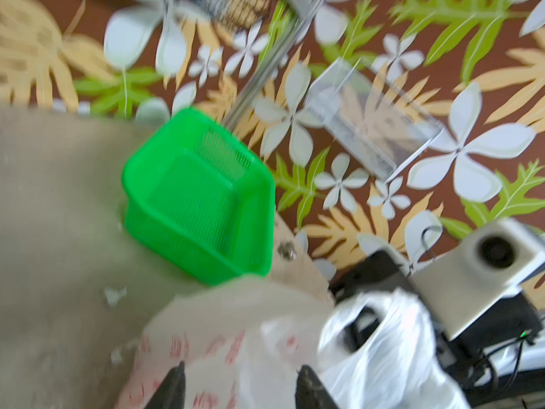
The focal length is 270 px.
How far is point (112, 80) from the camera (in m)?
0.539
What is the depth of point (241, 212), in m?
0.651
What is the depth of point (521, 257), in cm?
16.8
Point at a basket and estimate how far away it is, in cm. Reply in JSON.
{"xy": [200, 189], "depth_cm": 60.9}
